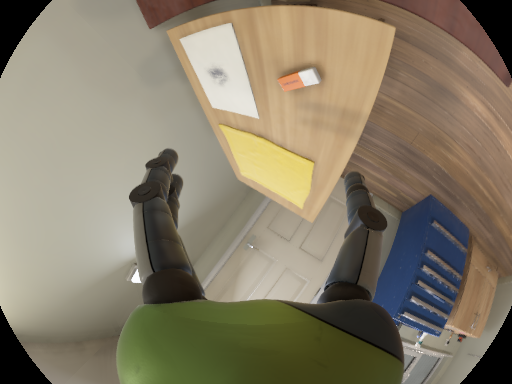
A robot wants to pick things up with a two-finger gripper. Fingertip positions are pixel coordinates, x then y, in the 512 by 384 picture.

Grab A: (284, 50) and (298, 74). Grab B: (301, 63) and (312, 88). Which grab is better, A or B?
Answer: B

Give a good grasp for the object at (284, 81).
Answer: [[291, 64], [306, 91]]

